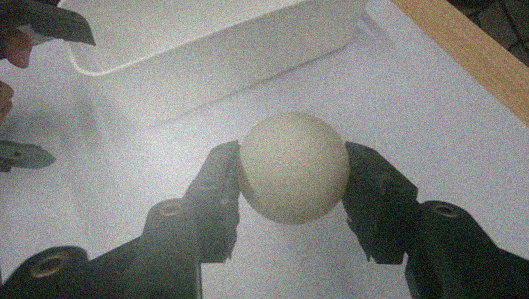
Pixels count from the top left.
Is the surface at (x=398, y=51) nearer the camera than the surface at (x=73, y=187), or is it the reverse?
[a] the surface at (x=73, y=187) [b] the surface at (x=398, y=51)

a

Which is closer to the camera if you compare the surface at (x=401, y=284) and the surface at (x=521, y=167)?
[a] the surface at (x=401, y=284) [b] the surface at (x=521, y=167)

a

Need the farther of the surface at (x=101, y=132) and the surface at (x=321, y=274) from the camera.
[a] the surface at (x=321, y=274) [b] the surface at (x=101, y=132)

b

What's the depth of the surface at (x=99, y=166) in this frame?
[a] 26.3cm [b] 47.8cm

a

